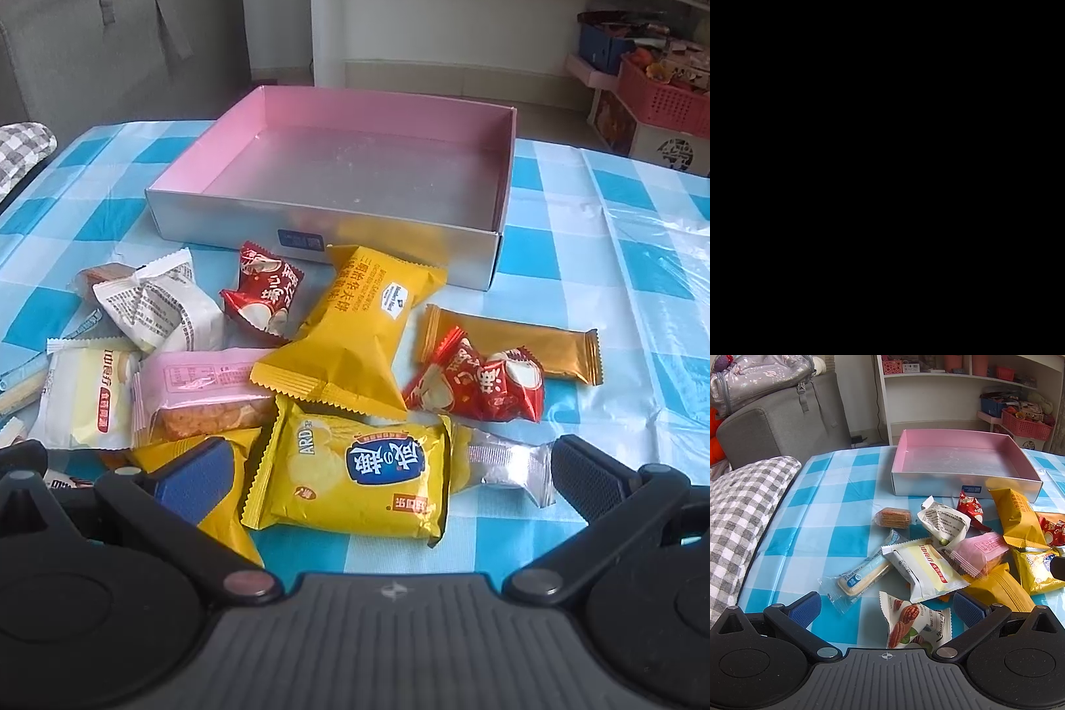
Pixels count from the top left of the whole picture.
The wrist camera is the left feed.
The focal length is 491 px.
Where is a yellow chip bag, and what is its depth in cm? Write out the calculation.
Pixel: (357, 478)
Edge pixels: (261, 461), (448, 485)
Size in the image = sqrt((448 - 261)**2 + (485 - 461)**2) = 189 px
Real size ~ 8.3 cm
Distance from the camera = focal length * real size / size in the image = 491 * 8.3 / 189 = 21.6 cm
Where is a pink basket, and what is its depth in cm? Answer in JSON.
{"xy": [678, 101], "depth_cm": 83.7}
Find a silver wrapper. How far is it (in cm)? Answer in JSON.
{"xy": [511, 465], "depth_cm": 21.4}
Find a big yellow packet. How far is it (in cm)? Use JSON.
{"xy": [351, 339], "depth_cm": 22.4}
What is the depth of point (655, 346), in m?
0.28
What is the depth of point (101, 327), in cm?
26.9
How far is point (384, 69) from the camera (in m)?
1.23
